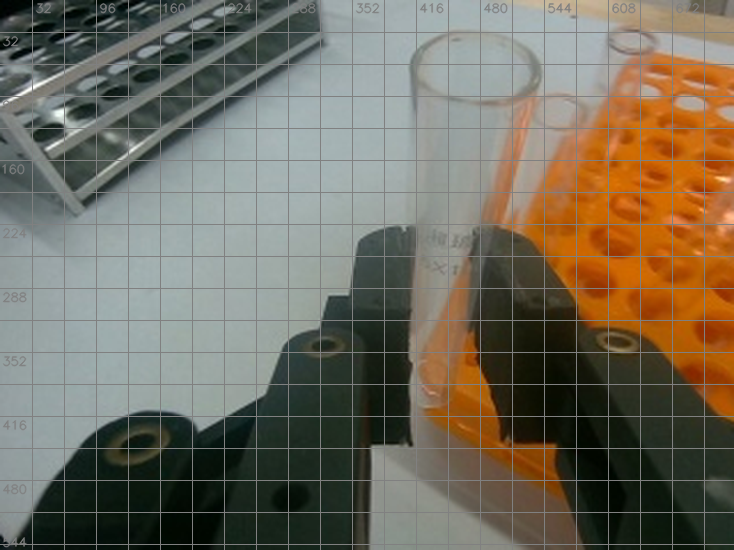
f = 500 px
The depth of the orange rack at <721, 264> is 170 millimeters.
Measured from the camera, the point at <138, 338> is 245 millimeters away.
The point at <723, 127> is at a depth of 219 millimeters.
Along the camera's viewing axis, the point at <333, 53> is 412 millimeters out.
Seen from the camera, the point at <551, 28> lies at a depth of 398 millimeters.
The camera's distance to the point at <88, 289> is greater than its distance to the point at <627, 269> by 96 millimeters.
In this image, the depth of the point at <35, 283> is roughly 278 millimeters.
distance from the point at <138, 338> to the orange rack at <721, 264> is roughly 250 millimeters
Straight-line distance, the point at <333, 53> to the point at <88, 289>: 264 millimeters.
